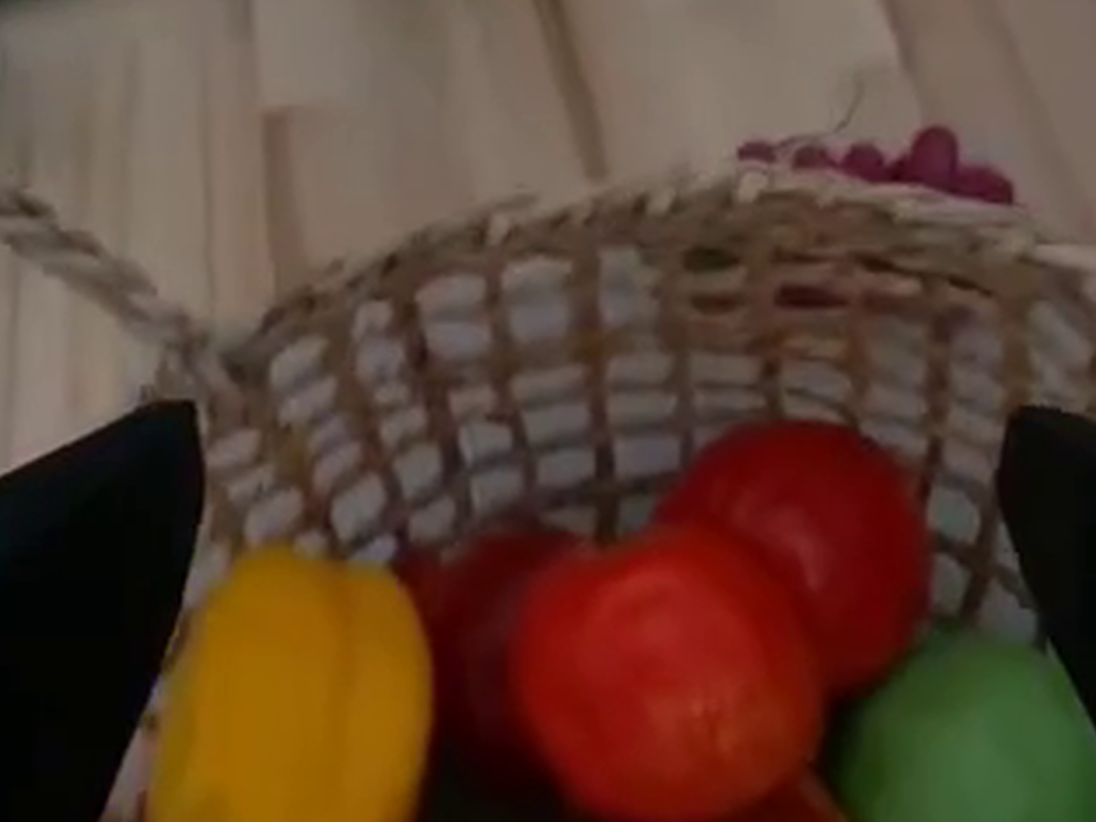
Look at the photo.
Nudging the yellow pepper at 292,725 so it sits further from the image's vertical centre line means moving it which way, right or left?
left

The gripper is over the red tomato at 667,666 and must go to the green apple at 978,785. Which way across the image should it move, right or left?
right

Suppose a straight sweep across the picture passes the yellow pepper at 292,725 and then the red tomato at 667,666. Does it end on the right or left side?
right

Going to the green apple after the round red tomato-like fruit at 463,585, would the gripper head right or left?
right

